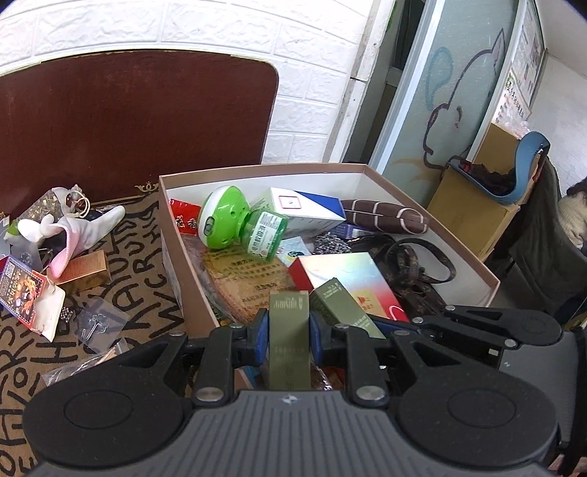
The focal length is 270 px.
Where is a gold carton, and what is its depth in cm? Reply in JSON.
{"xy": [86, 268], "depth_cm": 23.9}
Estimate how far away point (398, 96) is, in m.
0.589
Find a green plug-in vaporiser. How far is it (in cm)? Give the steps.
Position in the image: (235, 223)
Opposite edges: (201, 208), (280, 241)
Size in the image = √((280 − 201)² + (241 − 208)²) = 86 px
Physical size ≈ 7.5 cm
Depth = focal length × physical size ÷ size in the image = 270 × 7.5 ÷ 86 = 23.5 cm
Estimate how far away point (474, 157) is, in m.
1.047
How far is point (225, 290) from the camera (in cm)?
21.8
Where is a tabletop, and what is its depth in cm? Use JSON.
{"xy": [110, 294], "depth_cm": 25.4}
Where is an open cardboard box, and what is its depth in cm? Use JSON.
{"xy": [459, 249], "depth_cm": 29.5}
